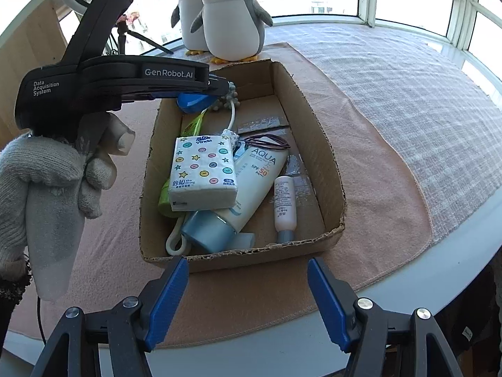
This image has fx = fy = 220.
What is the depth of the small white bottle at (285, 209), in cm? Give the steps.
Actual size ≈ 2.1 cm
Edges: (274, 210), (296, 209)
Size in the image = √((296 - 274)² + (210 - 209)²) = 22 px
Depth = focal length × actual size / size in the image = 220 × 2.1 / 22 = 21.0 cm
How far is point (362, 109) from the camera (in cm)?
28.3
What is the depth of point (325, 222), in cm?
19.9
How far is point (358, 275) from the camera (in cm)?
18.2
